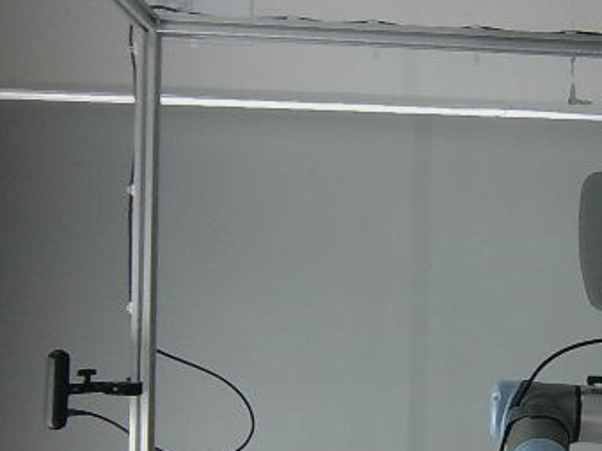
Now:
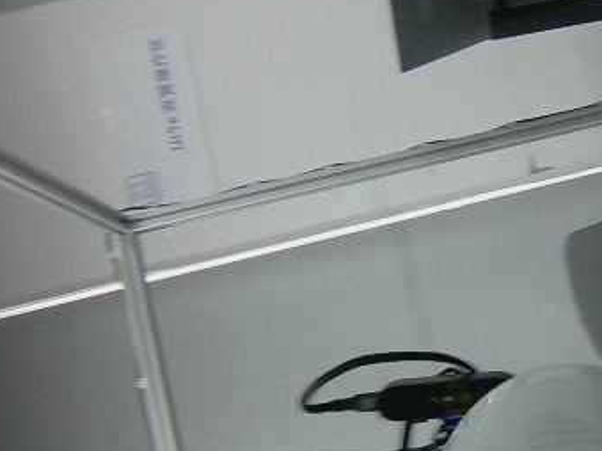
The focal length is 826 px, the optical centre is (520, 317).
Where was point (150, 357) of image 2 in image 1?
[145, 169]
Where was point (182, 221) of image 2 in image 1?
[211, 35]
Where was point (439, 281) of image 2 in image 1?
[450, 184]
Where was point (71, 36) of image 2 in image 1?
out of view
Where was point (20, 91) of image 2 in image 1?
out of view
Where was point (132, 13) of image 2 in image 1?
out of view
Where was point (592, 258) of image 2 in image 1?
out of view
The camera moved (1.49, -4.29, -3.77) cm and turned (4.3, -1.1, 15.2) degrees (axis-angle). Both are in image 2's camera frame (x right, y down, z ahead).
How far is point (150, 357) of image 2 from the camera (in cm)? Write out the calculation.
In image 1: (145, 169)
Lens distortion: small
Corrected for the turn = (145, 169) rotated by (-4.3, 1.1, -15.2) degrees = (149, 332)
Disparity in y = 332 - 357 = -25 px
Pixels from centre = 332 - 317 = 15 px
Depth = (focal length * move down - pixels from centre * move ahead) / disparity = (826 * (-4.29) - 15 * (-3.77)) / (-25) = (-3543.54 - (-56.55)) / (-25) = -3486.99 / (-25) = 139.5 cm
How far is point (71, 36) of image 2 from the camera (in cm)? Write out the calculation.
In image 1: out of view, so can't triangulate
Depth ~ 270.8 cm
